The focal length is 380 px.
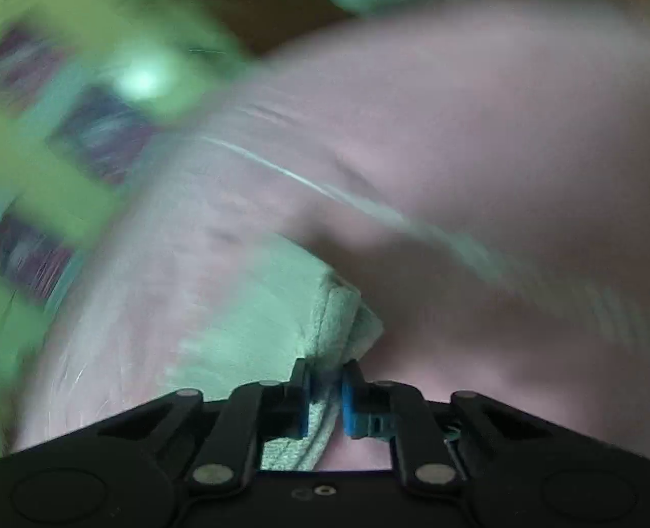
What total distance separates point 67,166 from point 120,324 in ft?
4.938

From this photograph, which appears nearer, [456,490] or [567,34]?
[456,490]

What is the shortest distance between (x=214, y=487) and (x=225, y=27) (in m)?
2.397

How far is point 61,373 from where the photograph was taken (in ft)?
1.861

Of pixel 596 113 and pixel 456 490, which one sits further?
pixel 596 113

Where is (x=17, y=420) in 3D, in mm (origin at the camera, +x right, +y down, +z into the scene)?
(-1098, 531, 924)

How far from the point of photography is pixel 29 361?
5.044 ft

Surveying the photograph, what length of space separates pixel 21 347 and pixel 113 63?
5.015 ft

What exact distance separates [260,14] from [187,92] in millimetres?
824

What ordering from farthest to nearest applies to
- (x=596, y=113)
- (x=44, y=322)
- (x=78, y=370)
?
(x=44, y=322)
(x=78, y=370)
(x=596, y=113)

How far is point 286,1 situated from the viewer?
1.956m

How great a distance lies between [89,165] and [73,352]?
4.236 feet

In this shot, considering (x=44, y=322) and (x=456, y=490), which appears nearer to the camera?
(x=456, y=490)

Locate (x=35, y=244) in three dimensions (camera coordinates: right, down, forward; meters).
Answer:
(-1.412, -0.116, 1.456)

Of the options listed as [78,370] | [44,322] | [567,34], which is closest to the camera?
[567,34]

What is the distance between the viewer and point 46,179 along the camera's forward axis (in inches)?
55.29

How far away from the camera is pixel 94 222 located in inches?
61.80

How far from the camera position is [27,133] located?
4.241 ft

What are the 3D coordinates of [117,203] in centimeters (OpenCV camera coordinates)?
(-98.4, -29.7, 160.0)

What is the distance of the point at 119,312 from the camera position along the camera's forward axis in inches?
17.23

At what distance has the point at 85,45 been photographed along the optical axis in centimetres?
129.1

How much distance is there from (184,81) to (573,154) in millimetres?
1809

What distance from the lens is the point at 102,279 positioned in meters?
0.669
